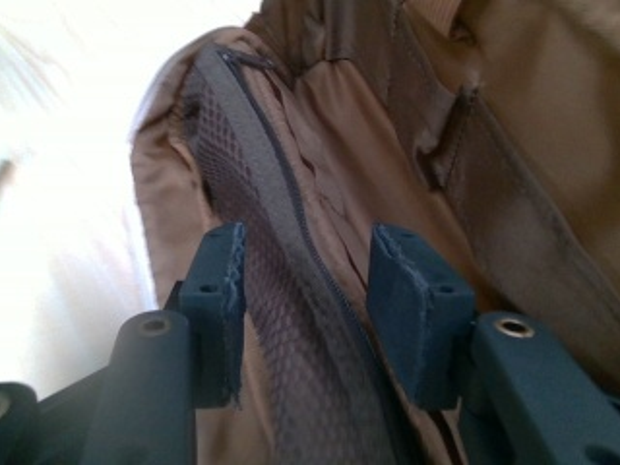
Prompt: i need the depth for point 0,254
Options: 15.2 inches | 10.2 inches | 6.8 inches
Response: 6.8 inches

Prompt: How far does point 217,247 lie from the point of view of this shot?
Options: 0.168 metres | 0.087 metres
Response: 0.087 metres

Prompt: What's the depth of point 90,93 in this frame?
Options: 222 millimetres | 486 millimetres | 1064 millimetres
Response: 222 millimetres

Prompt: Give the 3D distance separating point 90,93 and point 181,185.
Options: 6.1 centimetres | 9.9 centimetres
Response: 9.9 centimetres

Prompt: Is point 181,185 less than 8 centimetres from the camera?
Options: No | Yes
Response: No

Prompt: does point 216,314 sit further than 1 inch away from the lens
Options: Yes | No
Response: Yes

